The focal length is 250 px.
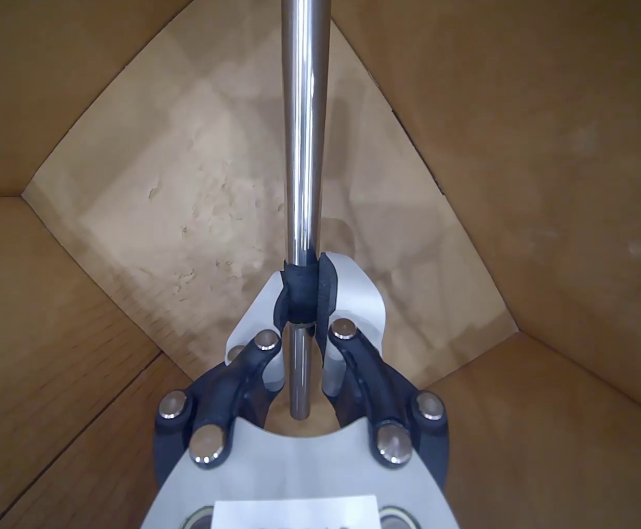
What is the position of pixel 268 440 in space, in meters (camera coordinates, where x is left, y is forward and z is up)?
(0.013, 0.063, -0.044)

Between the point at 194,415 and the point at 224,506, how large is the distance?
0.079 feet

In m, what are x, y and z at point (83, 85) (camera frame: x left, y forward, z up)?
(0.127, 0.118, 0.096)

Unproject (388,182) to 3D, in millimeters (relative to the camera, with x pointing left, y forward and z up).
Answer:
(-41, 153, 49)

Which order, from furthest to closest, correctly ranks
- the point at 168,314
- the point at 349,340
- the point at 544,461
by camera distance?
1. the point at 168,314
2. the point at 544,461
3. the point at 349,340

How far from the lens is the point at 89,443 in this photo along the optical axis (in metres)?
0.109

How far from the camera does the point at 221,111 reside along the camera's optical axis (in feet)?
0.459

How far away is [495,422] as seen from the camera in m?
0.142

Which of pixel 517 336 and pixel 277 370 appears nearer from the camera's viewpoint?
pixel 277 370

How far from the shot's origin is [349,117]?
0.142 metres

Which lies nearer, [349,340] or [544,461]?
[349,340]

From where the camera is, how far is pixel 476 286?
6.85 inches

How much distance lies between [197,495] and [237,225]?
0.425 feet

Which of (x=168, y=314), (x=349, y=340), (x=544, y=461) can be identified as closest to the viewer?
(x=349, y=340)

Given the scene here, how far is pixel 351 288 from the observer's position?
0.096m

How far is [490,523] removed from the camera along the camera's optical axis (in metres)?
0.107

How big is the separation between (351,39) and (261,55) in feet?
0.165

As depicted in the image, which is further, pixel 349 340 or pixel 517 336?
pixel 517 336

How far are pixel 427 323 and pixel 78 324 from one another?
220 millimetres

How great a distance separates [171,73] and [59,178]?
0.323 ft

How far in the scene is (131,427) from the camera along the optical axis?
5.12 inches

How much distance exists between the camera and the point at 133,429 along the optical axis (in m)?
0.130

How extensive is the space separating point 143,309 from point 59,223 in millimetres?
79
